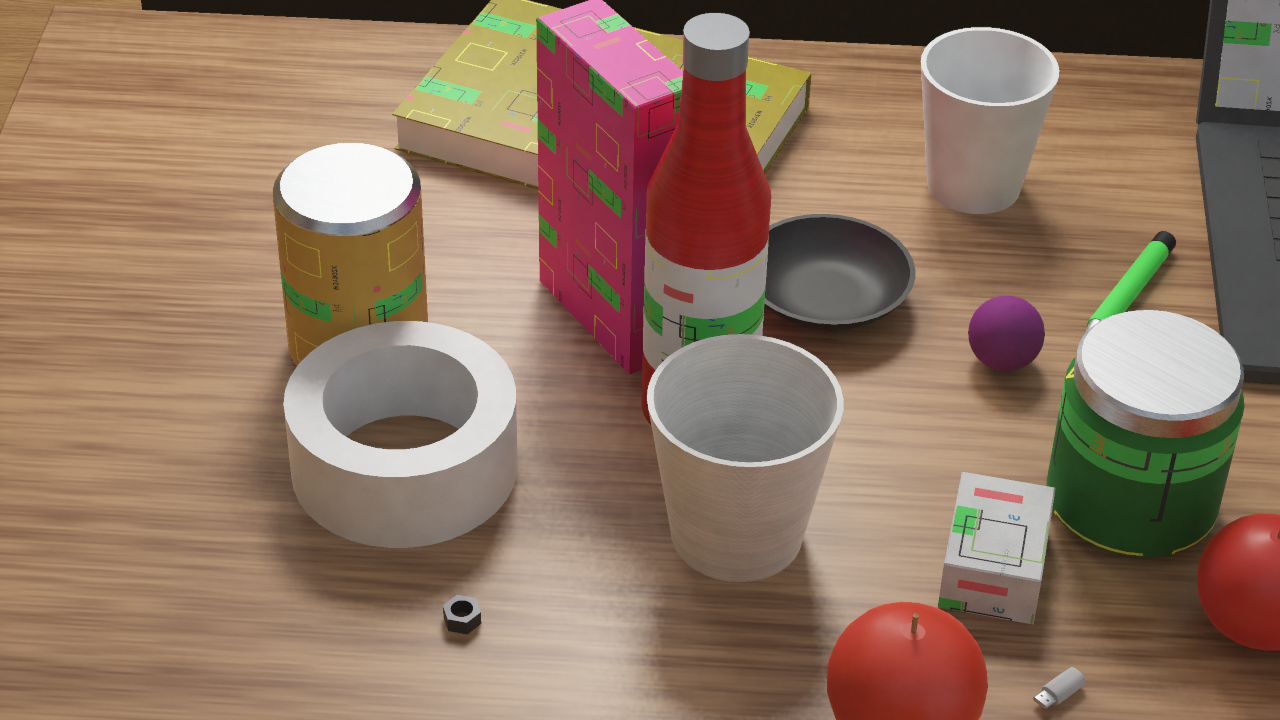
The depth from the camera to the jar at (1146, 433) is 1.1 m.
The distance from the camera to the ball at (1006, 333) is 1.3 m.
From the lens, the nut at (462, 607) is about 1.1 m away.
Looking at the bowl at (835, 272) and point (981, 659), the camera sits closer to point (981, 659).
